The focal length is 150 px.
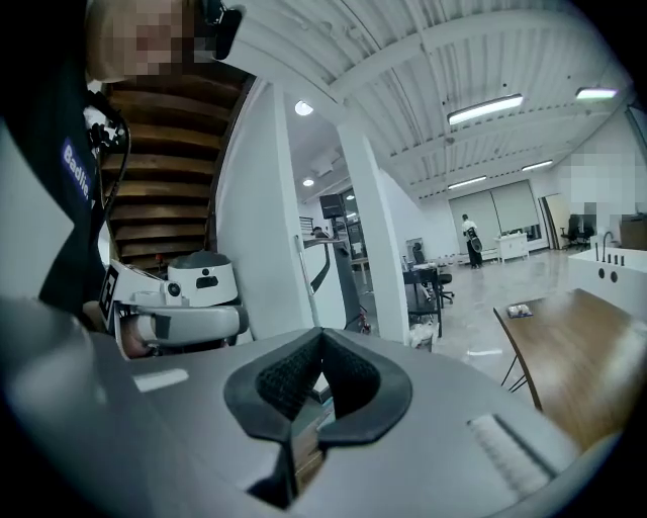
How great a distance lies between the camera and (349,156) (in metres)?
1.432

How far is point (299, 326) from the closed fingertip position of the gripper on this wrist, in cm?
75.4

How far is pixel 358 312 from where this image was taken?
142.7cm

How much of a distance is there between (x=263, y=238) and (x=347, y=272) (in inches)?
33.29

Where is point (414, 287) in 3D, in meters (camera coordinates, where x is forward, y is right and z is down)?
(2.373, 1.574, 0.624)

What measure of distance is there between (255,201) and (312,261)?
24.39 inches

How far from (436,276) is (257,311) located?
1796 mm

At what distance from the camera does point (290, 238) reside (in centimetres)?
77.4

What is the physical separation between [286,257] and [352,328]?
0.958 meters

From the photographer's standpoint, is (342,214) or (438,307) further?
(342,214)

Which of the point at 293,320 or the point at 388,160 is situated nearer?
the point at 293,320

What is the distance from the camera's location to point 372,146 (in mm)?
1916

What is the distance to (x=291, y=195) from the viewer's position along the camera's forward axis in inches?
32.45

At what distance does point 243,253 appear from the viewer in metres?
1.212

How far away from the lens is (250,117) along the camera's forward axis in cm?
111.9

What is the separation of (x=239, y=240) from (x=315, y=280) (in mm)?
775

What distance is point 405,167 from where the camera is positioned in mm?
2935

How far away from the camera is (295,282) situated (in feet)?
2.469

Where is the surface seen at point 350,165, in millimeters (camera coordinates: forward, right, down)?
(1436, 273, -884)

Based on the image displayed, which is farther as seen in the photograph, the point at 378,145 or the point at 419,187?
the point at 419,187

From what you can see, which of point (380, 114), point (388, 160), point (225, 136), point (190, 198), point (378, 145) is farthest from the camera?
point (388, 160)

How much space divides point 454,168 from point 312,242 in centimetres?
441.0

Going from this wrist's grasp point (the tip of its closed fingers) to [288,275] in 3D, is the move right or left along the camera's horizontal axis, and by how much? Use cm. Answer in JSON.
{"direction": "left", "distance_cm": 17.6}

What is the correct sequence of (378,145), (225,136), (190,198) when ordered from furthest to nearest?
(378,145), (190,198), (225,136)

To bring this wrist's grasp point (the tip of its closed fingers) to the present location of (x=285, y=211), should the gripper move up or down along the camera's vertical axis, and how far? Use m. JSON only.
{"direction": "up", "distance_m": 0.262}

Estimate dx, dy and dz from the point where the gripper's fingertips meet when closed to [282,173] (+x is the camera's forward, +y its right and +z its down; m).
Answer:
(0.692, -0.226, -0.497)

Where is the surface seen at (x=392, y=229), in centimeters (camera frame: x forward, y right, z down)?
(136.5, 65.3, -21.3)
